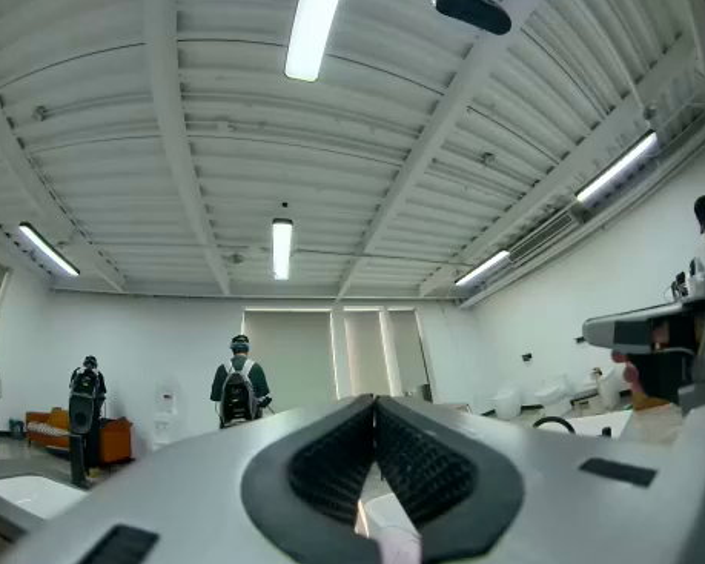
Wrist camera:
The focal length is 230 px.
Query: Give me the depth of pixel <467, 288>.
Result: 5.12 m
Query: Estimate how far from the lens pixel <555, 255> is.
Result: 3.31 m
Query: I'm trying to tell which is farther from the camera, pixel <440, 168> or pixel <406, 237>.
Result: Pixel <406, 237>
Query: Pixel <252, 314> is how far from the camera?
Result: 4.05 m
